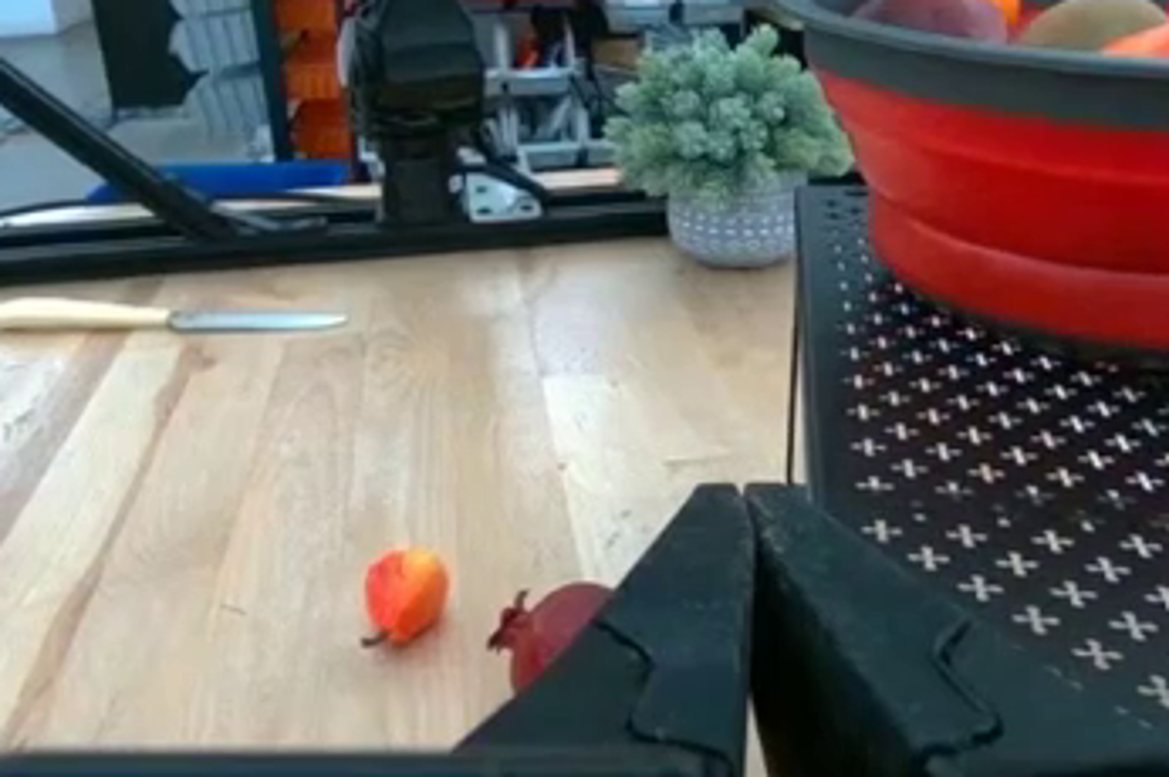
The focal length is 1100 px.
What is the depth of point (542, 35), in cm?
233.7
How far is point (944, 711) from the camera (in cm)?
6.2
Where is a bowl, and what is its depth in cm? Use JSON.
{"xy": [1147, 204], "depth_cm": 22.9}
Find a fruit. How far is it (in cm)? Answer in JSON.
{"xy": [403, 586], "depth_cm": 38.6}
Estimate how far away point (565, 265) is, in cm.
73.3
